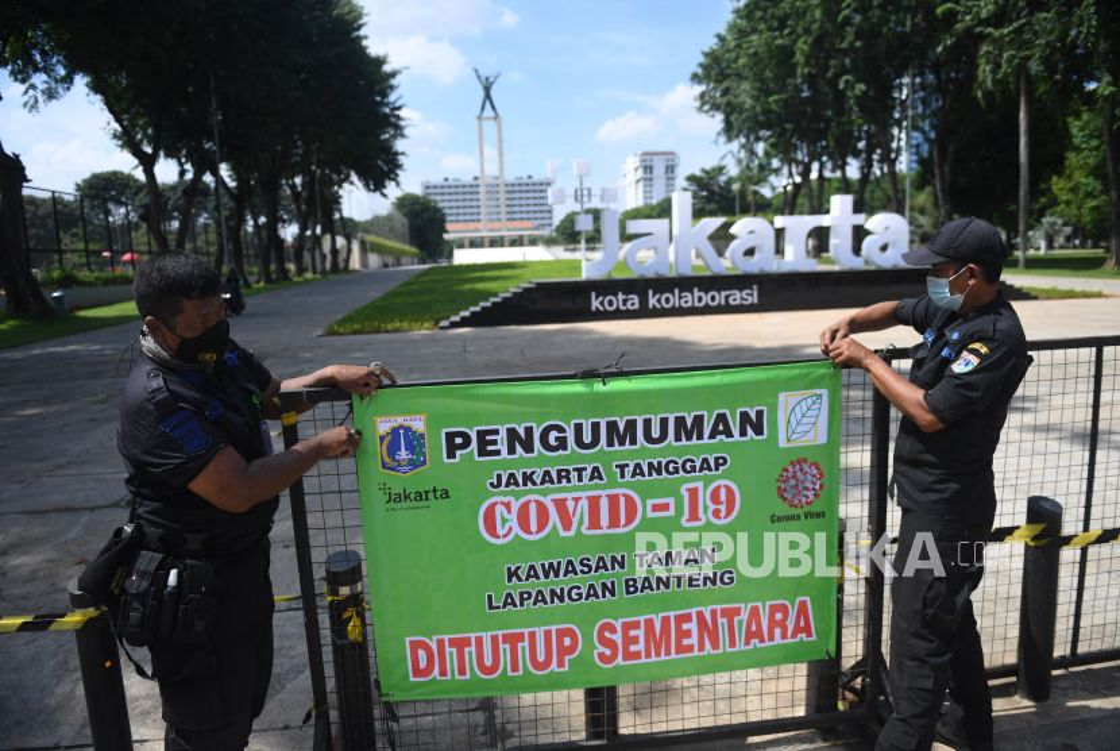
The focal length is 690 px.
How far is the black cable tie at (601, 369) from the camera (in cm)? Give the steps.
Edges: (575, 375), (626, 353)
Actual span ≈ 19.7 cm
Span in the image = √((626 − 575)² + (375 − 353)²) = 56 px
Depth = focal length × actual span / span in the image = 690 × 19.7 / 56 = 242.7 cm
